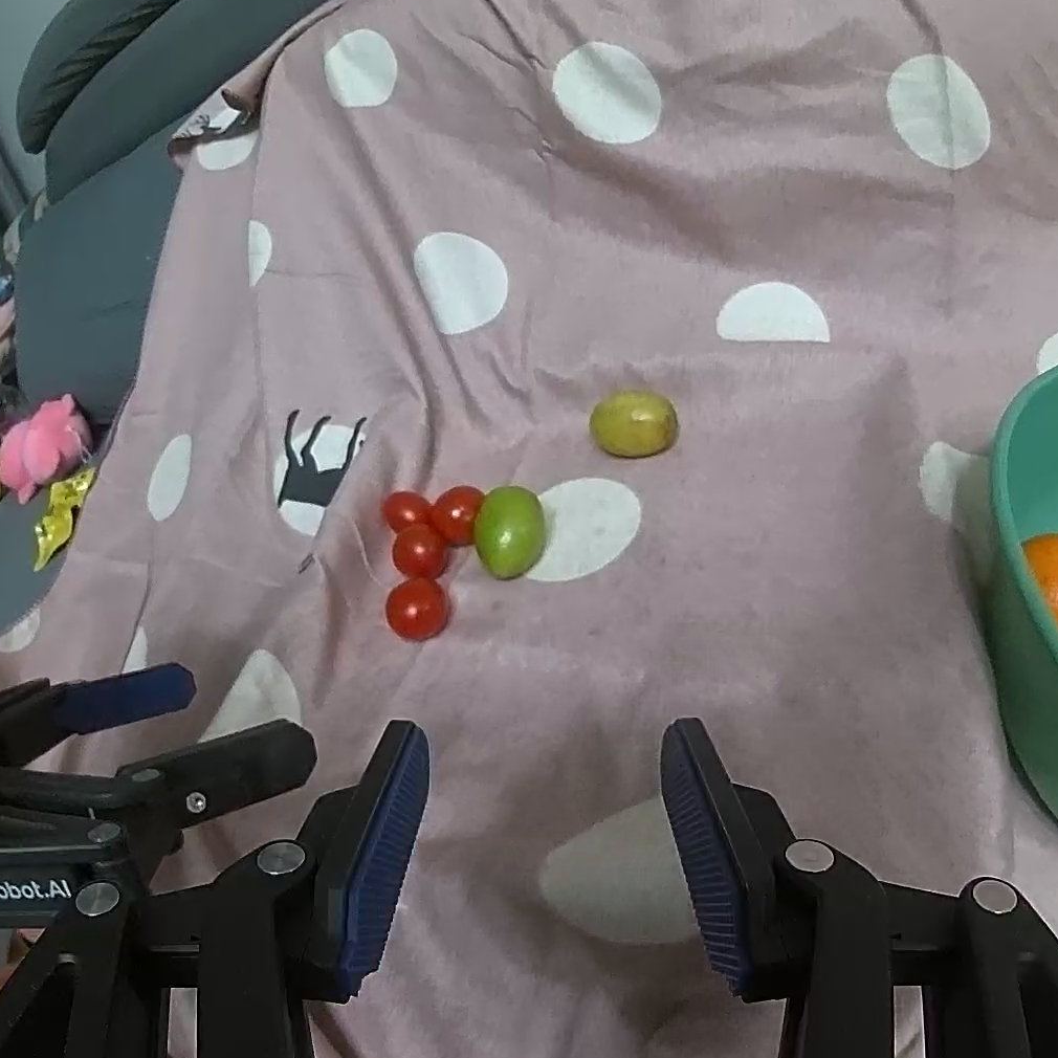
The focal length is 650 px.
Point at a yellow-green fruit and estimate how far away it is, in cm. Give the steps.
Position in the image: (632, 424)
Edge pixels: (589, 424), (677, 424)
Span in pixels = 677 - 589 = 88 px
Physical span ≈ 4.6 cm
Distance = focal length × physical span / span in pixels = 650 × 4.6 / 88 = 34.0 cm
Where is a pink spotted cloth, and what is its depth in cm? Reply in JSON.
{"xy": [957, 127], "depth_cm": 25.4}
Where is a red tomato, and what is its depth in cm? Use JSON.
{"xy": [416, 609], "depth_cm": 28.1}
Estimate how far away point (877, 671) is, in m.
0.195
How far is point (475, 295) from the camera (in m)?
0.375
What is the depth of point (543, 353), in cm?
36.8
